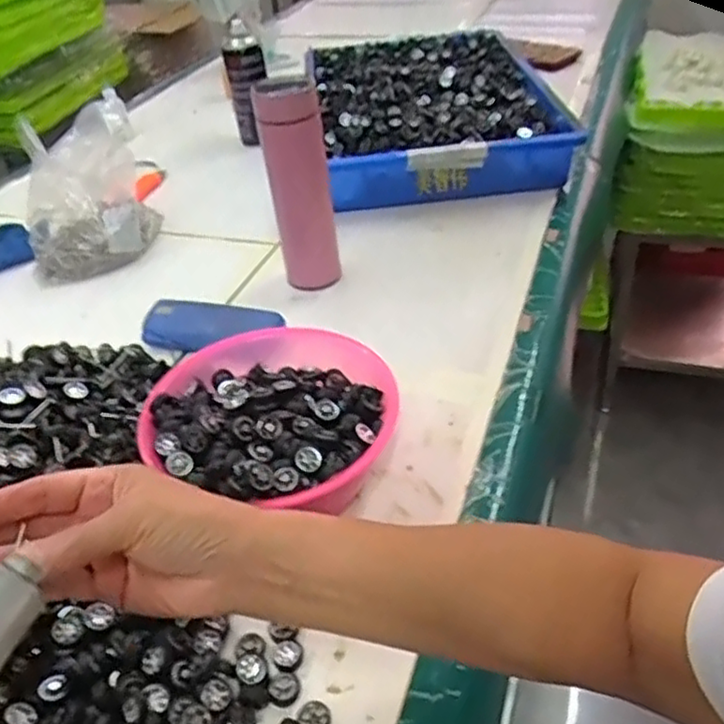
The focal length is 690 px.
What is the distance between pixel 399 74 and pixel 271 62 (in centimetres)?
58.2

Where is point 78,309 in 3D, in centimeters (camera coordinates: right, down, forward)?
(-33.1, -6.2, 80.8)

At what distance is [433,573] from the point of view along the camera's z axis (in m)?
0.356

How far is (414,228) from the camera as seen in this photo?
0.811 metres

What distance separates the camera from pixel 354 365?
0.583 meters

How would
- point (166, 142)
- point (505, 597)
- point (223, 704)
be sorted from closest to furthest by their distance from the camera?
point (505, 597) < point (223, 704) < point (166, 142)

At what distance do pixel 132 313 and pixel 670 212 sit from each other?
123.1 centimetres

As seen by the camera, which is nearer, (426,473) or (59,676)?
(59,676)

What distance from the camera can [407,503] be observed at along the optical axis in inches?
21.34

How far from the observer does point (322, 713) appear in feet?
1.375

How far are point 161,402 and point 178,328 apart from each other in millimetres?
211

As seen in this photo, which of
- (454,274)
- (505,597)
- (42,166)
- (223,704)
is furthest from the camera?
(42,166)

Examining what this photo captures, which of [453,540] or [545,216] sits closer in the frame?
[453,540]

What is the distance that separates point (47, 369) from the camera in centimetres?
61.3

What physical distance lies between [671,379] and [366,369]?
134.8cm

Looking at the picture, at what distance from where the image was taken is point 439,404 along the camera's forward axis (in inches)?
24.82

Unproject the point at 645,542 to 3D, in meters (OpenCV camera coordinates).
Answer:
(0.631, 0.401, 1.542)

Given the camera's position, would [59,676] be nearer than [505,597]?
No

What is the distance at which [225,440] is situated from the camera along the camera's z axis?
1.622 ft

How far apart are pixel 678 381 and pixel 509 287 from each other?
44.14 inches

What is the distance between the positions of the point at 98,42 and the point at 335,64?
1.531 m

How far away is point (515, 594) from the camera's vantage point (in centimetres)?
35.3

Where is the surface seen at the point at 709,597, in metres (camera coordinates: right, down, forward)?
(0.157, 0.106, 0.313)
